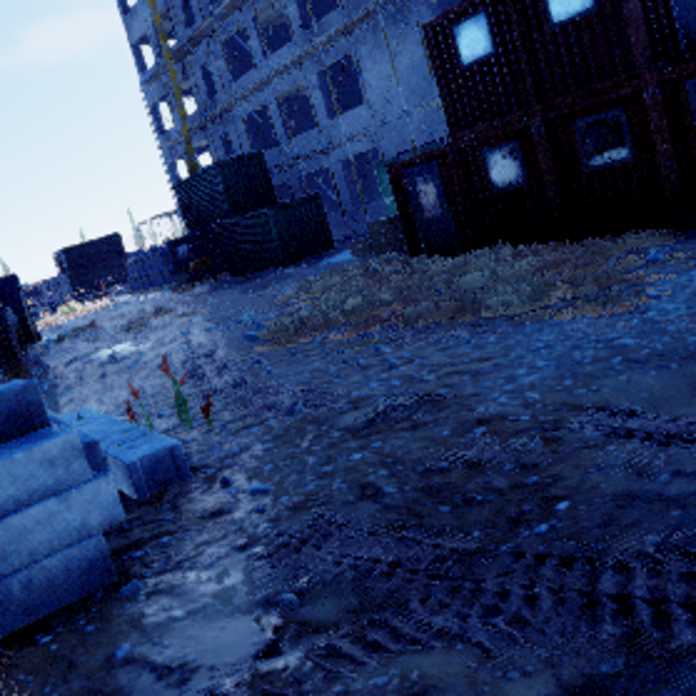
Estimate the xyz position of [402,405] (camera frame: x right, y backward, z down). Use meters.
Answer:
(0.49, -8.30, 0.57)

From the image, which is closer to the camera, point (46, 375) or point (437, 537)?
point (437, 537)

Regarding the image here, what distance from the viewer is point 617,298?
10.3m

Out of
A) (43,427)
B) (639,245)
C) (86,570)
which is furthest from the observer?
(639,245)

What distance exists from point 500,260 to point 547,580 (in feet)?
39.5

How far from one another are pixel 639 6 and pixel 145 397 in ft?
33.5

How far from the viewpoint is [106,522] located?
566 cm

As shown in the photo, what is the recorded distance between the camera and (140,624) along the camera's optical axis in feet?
15.9

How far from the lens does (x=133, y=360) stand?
57.8 ft

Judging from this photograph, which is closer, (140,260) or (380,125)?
(380,125)

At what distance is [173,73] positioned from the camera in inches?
1640

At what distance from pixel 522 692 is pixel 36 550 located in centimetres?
339

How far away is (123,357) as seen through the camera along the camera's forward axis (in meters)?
18.3

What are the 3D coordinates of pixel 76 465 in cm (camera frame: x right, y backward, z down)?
(-199, -558, 85)

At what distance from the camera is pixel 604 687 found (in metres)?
3.58

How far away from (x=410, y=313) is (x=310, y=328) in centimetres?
242

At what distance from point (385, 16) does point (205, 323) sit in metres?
16.2

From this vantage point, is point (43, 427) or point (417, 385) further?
point (417, 385)

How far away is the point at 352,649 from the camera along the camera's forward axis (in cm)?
423

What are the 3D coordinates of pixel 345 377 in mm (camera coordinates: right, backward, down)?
(-98, -10237, 369)

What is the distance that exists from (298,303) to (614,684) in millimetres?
16477

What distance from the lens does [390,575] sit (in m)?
4.87

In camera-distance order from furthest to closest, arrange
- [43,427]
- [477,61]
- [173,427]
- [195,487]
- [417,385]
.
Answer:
1. [477,61]
2. [173,427]
3. [417,385]
4. [195,487]
5. [43,427]
